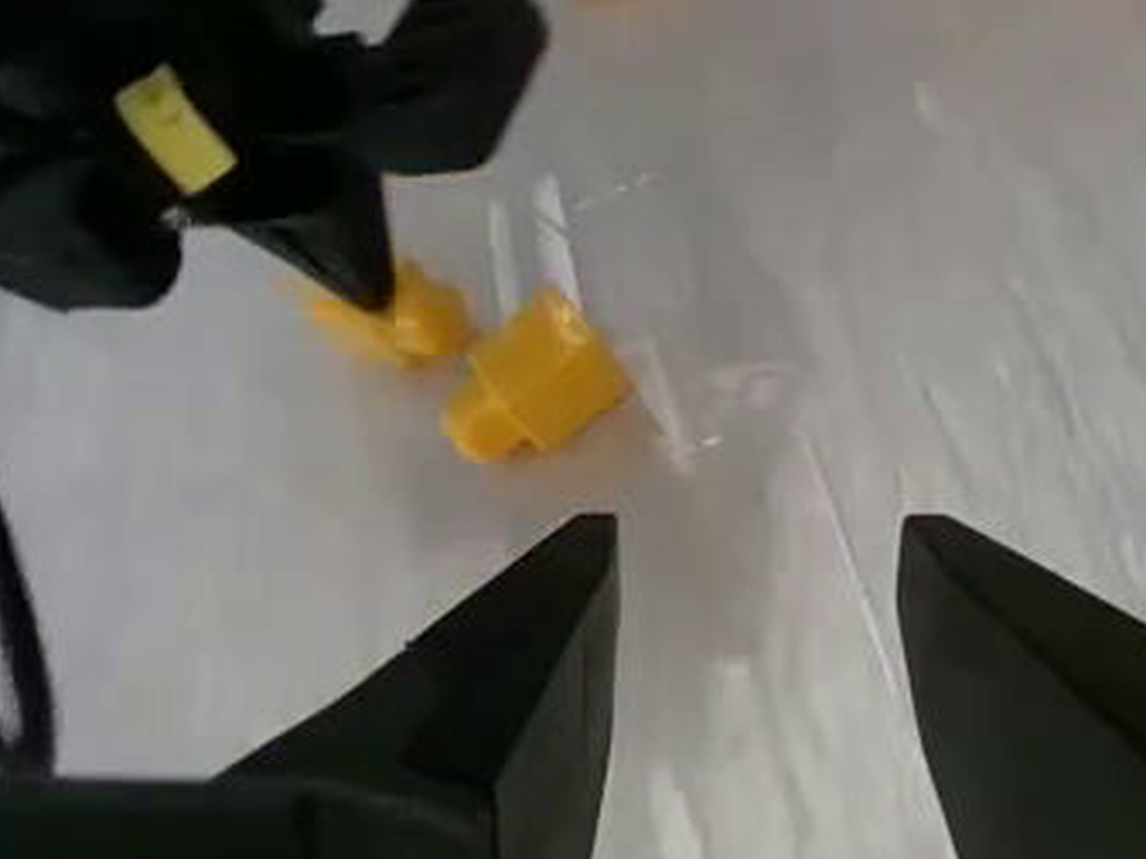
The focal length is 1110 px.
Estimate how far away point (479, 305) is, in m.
0.414
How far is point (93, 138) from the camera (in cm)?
23.6
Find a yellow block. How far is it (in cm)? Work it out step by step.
Pixel: (550, 383)
Edge pixels: (455, 446), (596, 333)
Size in pixels = √((596 - 455)² + (446 - 333)²) = 181 px
Actual size ≈ 5.7 cm
Depth = focal length · actual size / size in pixels = 1110 · 5.7 / 181 = 35.0 cm
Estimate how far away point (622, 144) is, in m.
0.431
